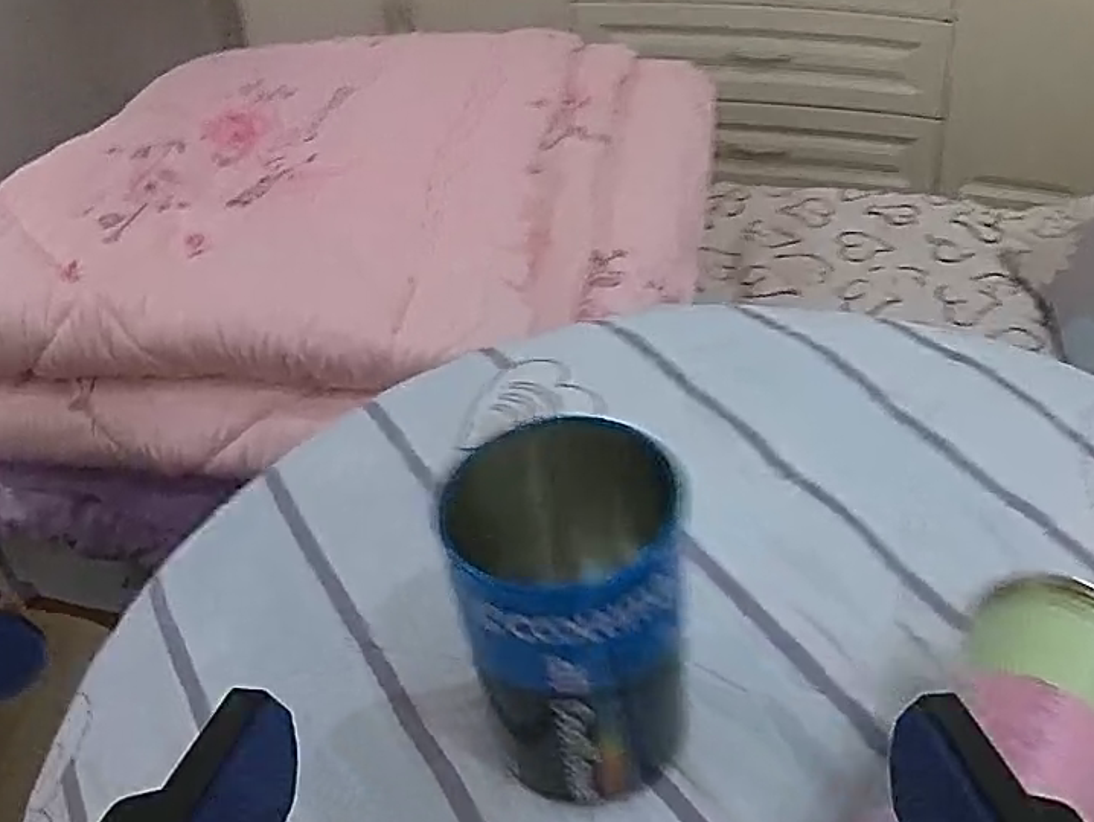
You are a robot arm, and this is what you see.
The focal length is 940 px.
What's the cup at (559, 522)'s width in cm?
5.7
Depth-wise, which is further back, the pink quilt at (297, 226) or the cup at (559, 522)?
pink quilt
